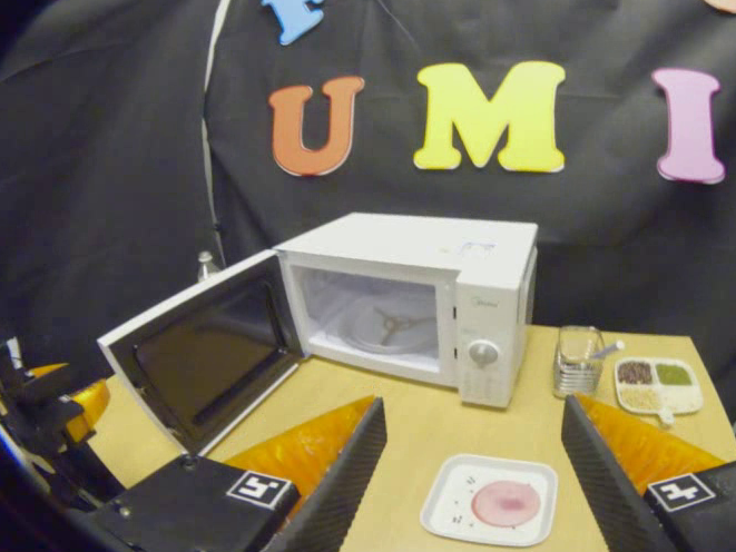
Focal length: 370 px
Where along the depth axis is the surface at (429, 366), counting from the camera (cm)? Approximately 55.0 centimeters.
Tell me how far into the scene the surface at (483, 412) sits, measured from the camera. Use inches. Approximately 18.9 inches.
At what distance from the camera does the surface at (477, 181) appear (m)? Approximately 0.778 meters.
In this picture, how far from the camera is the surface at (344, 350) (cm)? Approximately 62.3 centimeters.
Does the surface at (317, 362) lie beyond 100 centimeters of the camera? No.
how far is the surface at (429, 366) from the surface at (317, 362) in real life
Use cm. Approximately 22.6 centimeters.
